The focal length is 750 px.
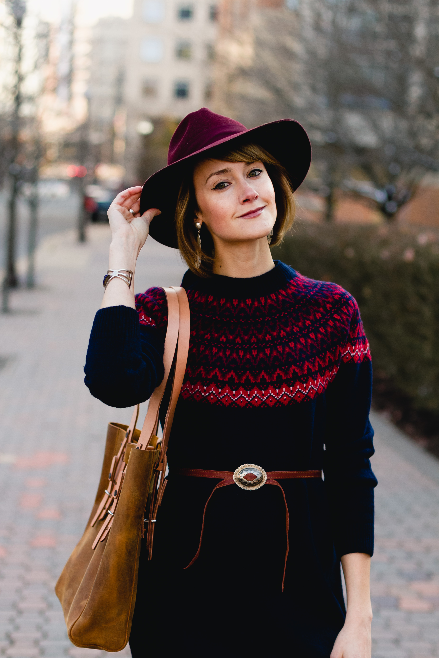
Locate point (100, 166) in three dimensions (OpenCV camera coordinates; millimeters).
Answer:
(-4398, -5969, 27688)

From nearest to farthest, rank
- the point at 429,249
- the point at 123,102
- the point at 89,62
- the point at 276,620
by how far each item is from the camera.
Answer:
the point at 276,620, the point at 429,249, the point at 89,62, the point at 123,102

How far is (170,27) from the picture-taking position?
206ft

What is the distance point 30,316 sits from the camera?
12.0m

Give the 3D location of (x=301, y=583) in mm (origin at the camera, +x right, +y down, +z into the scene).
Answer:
(204, 631, 1863)

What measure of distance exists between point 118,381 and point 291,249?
32.6 ft

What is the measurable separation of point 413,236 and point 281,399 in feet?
20.8

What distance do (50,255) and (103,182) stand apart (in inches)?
2084

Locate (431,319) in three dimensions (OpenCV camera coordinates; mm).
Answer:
(1786, -78, 6348)

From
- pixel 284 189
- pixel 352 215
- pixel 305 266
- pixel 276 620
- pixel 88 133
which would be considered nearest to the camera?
pixel 276 620

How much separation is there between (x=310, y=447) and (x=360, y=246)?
663 centimetres

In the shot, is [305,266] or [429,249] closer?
[429,249]

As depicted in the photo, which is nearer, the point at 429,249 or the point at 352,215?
the point at 429,249

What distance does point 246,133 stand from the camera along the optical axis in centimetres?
192

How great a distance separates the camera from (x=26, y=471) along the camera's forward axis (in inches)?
218

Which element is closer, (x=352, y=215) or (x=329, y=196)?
(x=329, y=196)

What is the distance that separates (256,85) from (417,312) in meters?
8.10

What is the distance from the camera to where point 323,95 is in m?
11.9

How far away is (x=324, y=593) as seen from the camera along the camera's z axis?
73.6 inches

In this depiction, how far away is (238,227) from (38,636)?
2426 mm

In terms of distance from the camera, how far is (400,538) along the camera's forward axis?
4.69 m

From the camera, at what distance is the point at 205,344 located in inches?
74.7

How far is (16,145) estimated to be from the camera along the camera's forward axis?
36.9 feet
